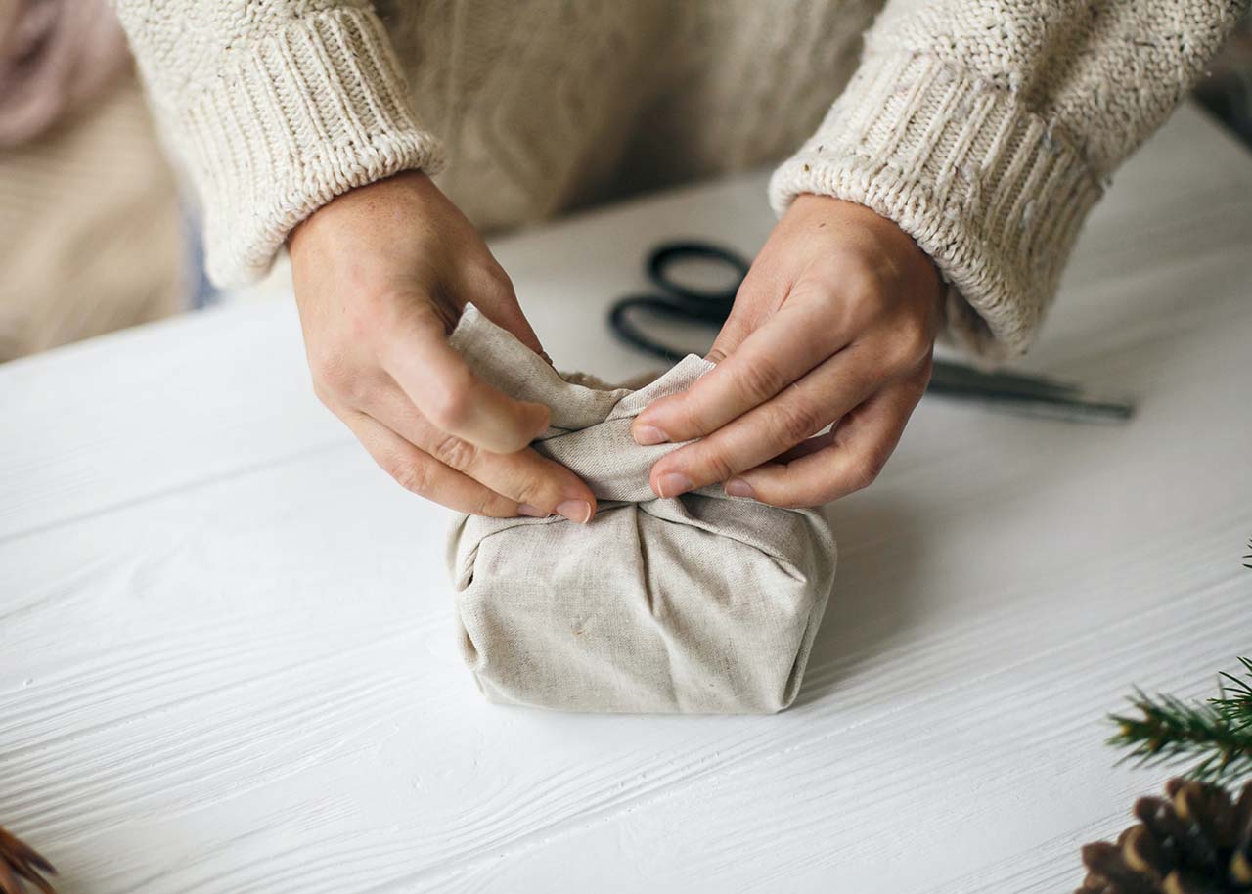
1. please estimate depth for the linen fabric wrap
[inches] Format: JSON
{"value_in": 14.9}
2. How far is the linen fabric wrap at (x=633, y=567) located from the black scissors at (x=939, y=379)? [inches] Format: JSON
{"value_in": 6.9}
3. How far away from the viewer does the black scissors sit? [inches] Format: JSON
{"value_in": 19.5}
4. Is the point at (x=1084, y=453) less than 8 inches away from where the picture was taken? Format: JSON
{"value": false}
